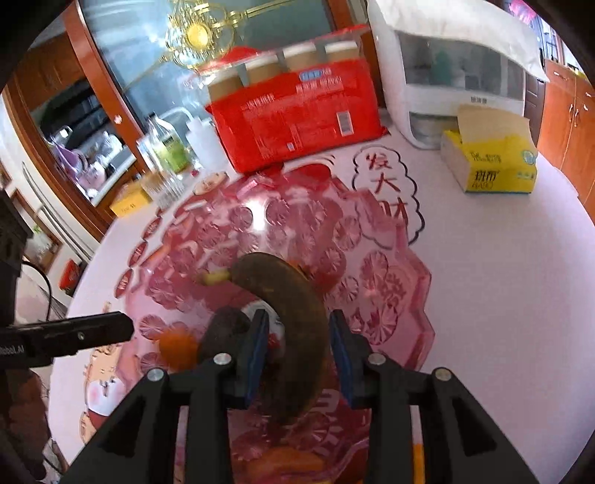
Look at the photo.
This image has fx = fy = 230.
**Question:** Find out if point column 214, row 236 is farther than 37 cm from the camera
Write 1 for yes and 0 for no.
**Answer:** 0

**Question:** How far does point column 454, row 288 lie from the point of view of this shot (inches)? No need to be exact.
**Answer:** 7 in.

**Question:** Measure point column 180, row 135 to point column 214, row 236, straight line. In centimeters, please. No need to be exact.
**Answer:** Roughly 41 cm in a straight line.

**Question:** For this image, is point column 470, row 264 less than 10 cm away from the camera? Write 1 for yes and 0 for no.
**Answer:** 0

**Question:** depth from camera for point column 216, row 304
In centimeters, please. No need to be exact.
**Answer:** Point column 216, row 304 sits about 24 cm away.

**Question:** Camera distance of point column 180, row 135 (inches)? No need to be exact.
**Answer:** That's 18 in.

